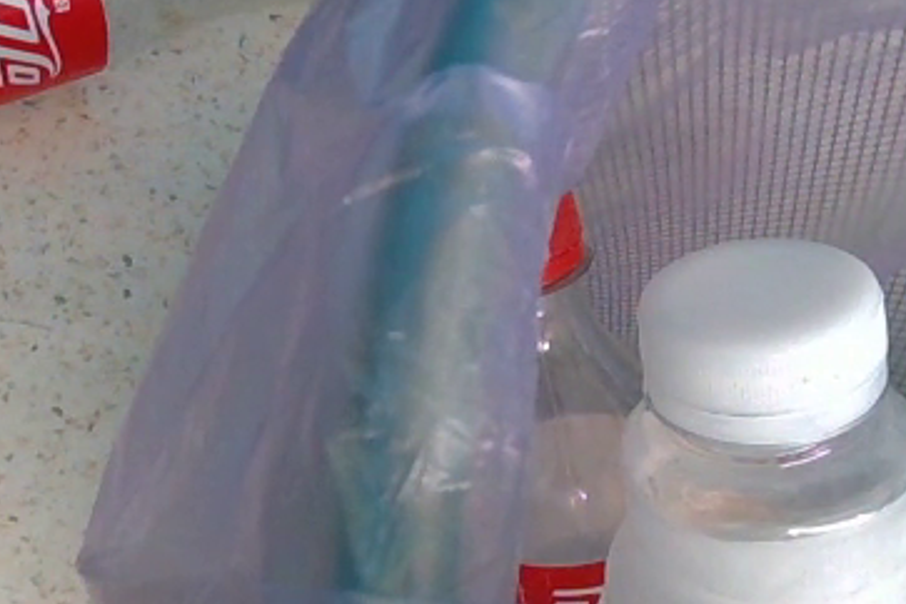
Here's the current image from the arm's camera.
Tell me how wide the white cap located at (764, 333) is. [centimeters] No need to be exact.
Best guess: 4 cm.

